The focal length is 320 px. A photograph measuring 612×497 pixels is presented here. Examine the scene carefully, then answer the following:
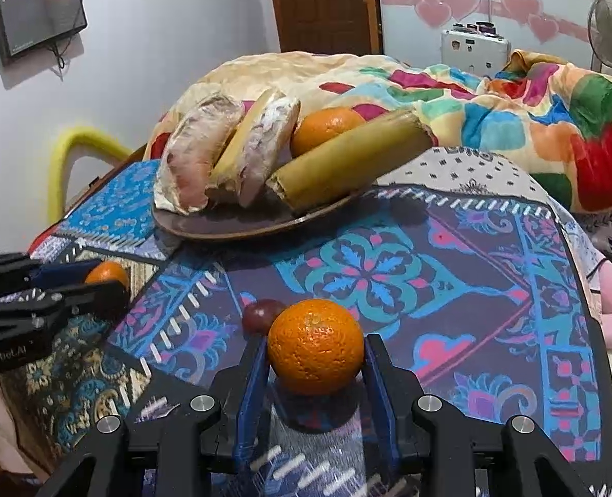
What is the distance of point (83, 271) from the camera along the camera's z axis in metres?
0.180

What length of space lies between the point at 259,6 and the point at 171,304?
2898 mm

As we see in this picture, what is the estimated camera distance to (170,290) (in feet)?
0.626

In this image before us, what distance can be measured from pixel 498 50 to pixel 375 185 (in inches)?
62.21

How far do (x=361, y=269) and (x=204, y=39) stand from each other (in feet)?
7.008

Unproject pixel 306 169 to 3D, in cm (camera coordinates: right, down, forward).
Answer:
(0.0, -5.0, 19.9)

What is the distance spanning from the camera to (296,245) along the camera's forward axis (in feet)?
0.675

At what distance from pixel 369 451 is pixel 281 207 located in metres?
0.174

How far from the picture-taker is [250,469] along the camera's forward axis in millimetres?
100

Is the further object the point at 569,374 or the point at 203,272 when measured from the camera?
the point at 203,272

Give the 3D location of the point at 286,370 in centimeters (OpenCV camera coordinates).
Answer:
(-0.7, 4.3, 10.6)

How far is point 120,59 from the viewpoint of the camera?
3.716ft

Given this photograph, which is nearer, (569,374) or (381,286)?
(569,374)

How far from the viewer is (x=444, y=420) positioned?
6.4 cm

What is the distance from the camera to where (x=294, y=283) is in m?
0.180

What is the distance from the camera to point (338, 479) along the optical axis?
0.310 feet

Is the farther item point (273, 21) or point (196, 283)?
point (273, 21)
